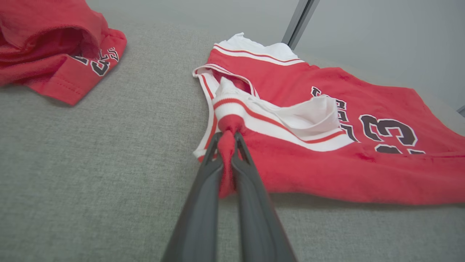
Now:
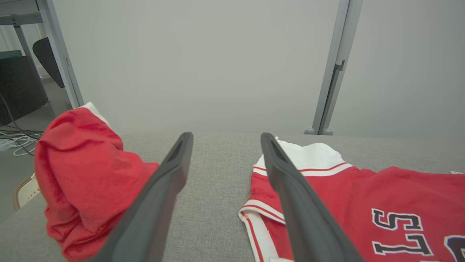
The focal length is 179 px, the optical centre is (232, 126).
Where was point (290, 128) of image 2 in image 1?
hidden
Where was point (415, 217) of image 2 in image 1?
[343, 102]
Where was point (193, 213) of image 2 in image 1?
[144, 68]
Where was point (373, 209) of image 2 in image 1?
[313, 87]
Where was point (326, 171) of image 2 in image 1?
[281, 62]
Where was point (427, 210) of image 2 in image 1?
[353, 100]
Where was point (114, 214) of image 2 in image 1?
[45, 28]
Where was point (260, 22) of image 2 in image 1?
out of view
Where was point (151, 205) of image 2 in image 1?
on the gripper
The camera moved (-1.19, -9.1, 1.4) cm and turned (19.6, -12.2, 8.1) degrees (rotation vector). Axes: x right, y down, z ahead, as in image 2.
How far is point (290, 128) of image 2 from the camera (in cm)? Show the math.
In image 1: hidden, so can't triangulate
Estimated depth: about 74.3 cm
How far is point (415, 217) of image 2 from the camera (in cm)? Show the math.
In image 1: (343, 102)
Lens distortion: too large to triangulate
Estimated depth: about 20.7 cm
